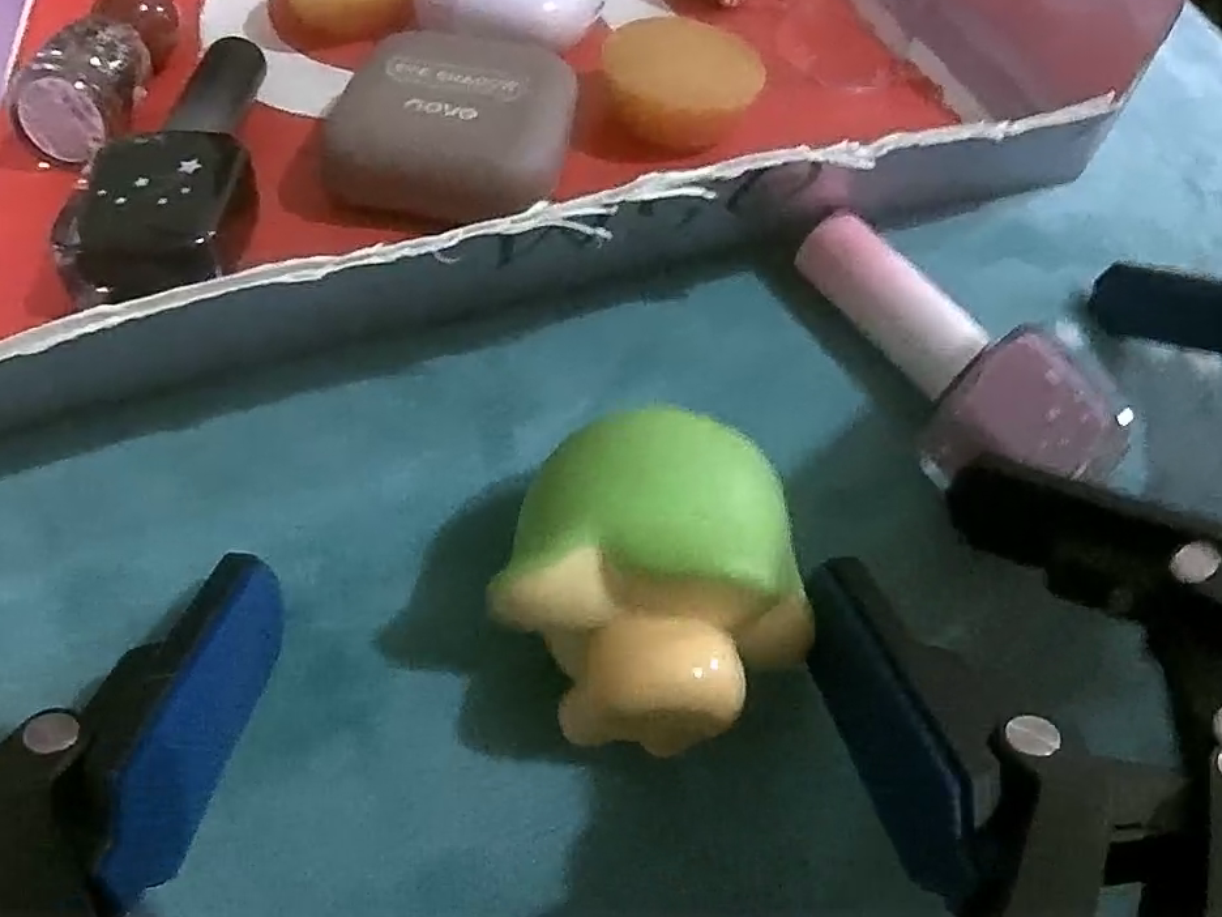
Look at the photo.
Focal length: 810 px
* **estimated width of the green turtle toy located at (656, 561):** 3.7cm.
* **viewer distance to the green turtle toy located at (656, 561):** 9.6cm.
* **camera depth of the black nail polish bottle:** 13.0cm.
